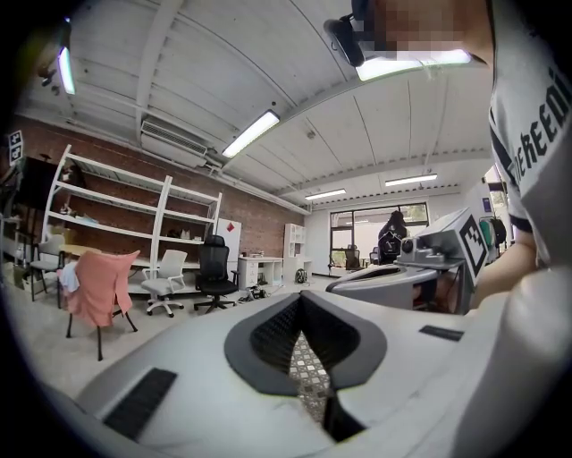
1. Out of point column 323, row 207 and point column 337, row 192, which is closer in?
Point column 337, row 192.
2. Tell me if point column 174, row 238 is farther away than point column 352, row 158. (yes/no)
No.
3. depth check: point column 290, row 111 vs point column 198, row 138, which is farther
Point column 198, row 138.
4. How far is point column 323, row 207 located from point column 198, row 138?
4.35 meters.
